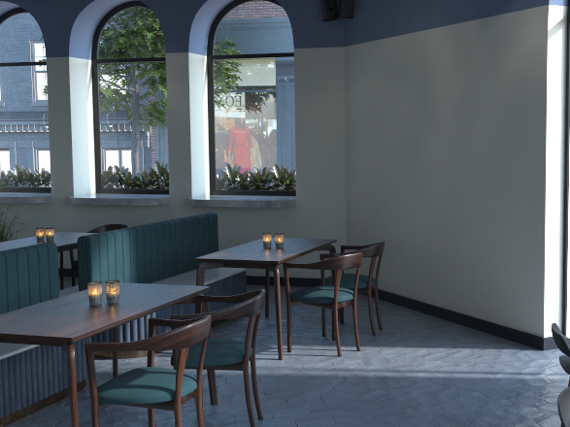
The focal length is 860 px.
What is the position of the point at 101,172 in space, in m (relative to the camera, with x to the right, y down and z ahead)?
(-2.32, -0.52, 11.24)

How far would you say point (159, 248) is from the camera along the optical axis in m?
7.62

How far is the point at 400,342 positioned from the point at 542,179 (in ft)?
5.78

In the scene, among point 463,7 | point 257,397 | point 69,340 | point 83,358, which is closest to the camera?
point 69,340

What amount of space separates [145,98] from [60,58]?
1.08m

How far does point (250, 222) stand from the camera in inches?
394

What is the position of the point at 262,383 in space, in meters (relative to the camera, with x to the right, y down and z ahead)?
(-0.15, 1.17, 5.95)

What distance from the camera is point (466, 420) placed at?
5.02 m

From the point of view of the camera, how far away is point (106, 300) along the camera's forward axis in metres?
5.06

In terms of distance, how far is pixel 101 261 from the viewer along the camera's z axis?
22.3ft

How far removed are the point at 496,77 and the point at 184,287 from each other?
3.26m

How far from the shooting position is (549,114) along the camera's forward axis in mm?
6486

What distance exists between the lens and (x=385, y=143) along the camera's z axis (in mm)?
8715

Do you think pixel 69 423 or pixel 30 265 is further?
pixel 30 265

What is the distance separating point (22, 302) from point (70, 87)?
5291 mm

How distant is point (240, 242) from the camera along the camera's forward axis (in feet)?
33.0

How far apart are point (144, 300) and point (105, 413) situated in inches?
34.2

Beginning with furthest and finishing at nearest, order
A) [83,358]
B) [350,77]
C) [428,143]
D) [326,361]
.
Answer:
[350,77], [428,143], [326,361], [83,358]

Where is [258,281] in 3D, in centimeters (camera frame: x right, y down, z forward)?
(-30, 79, 1001)

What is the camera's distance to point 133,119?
11006 mm

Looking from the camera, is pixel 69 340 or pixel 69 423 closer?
pixel 69 340

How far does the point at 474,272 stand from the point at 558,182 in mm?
1236

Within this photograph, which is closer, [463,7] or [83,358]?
[83,358]
